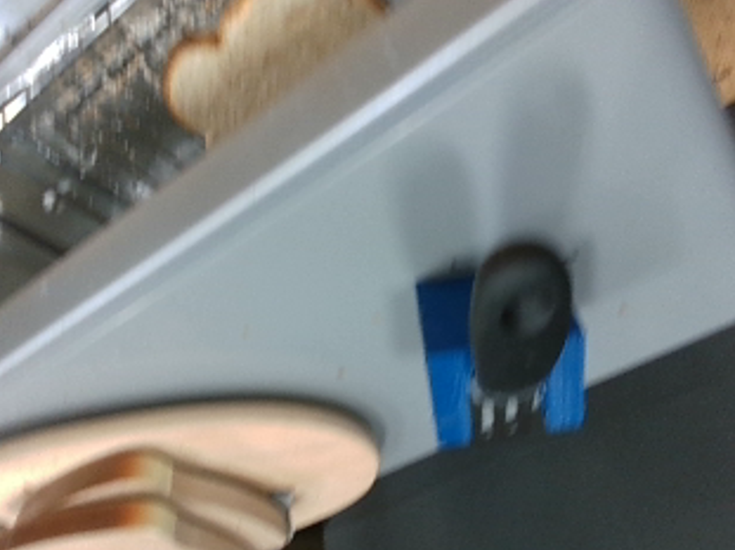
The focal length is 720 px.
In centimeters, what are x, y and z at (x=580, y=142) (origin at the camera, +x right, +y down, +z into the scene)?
(6.3, -3.9, 21.4)

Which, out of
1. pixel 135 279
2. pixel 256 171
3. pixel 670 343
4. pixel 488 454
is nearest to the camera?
pixel 256 171

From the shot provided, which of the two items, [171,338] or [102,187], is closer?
[171,338]

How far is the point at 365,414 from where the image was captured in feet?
1.053

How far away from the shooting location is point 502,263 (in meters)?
0.158

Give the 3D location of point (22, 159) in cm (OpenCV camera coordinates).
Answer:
(-18.6, -6.2, 39.6)

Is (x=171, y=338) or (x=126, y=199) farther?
(x=126, y=199)

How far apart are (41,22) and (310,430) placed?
23.1 cm

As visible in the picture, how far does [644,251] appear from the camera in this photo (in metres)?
0.256

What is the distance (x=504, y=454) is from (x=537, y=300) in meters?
0.366

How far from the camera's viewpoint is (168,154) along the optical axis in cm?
41.2

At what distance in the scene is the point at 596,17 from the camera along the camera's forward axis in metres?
0.184

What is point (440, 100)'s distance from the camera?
0.198 metres

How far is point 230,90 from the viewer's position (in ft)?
1.002

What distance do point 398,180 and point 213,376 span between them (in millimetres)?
118

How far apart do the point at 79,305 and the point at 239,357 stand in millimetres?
60

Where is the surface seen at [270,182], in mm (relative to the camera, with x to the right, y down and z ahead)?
(-29, -28, 217)

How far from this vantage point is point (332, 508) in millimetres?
357

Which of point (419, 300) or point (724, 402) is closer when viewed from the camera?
point (419, 300)

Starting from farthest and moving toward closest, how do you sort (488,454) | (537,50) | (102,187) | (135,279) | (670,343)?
(488,454), (102,187), (670,343), (135,279), (537,50)

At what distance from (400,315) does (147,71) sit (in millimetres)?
200

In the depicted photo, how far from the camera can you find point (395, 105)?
0.654ft

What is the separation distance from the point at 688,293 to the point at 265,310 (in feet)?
0.531
